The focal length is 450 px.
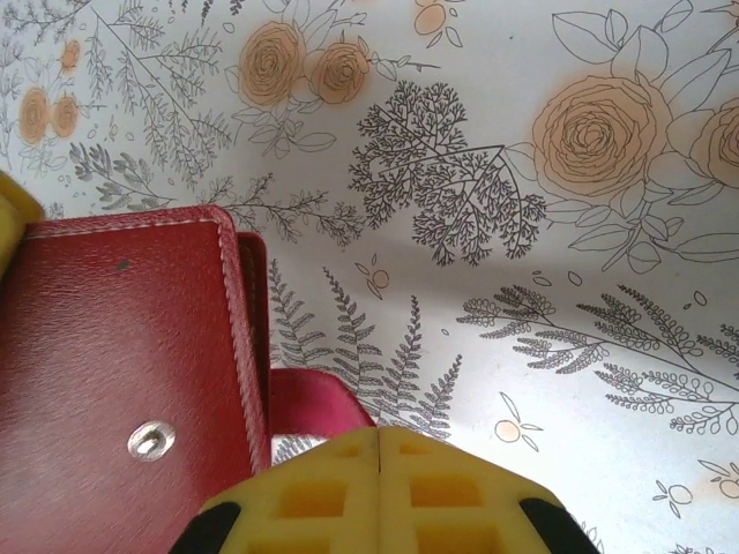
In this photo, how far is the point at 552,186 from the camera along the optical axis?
15.1cm

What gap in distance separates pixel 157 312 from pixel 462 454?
70 millimetres

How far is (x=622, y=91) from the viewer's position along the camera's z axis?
0.141 m

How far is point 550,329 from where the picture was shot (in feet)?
0.497

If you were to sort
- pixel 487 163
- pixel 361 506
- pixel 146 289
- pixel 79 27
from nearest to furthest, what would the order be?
pixel 361 506, pixel 146 289, pixel 487 163, pixel 79 27

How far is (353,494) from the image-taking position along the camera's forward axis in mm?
66

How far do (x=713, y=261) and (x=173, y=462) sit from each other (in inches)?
6.14

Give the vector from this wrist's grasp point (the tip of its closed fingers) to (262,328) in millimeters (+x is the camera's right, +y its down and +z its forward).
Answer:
(-28, -23, 17)

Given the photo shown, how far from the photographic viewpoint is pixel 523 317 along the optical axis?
156mm

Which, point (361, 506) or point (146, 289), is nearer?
point (361, 506)

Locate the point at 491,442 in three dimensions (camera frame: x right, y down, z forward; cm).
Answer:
(4.2, 5.9, 16.1)

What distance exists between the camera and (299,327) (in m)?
0.202

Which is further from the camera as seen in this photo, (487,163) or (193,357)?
(487,163)

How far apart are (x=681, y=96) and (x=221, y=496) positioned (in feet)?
0.522

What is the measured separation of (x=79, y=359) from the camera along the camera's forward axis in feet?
0.322

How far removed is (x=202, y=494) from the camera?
10.8 centimetres

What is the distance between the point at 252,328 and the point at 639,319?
116 millimetres

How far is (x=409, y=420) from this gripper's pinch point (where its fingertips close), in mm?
86

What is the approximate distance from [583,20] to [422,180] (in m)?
0.074

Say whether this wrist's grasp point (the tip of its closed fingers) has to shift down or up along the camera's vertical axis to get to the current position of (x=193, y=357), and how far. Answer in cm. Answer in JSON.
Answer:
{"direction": "up", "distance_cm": 1.7}

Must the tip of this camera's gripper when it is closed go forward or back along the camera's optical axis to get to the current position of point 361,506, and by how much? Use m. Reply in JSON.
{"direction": "back", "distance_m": 0.031}

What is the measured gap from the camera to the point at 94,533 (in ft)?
0.353

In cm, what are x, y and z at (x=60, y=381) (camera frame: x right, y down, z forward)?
(-6.9, 2.3, 9.9)

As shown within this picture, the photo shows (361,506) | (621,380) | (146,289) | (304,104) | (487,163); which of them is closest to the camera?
(361,506)

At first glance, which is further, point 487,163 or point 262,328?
point 487,163

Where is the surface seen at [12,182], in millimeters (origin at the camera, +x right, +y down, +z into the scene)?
(-78, -20, 97)

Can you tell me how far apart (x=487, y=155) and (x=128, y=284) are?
0.404ft
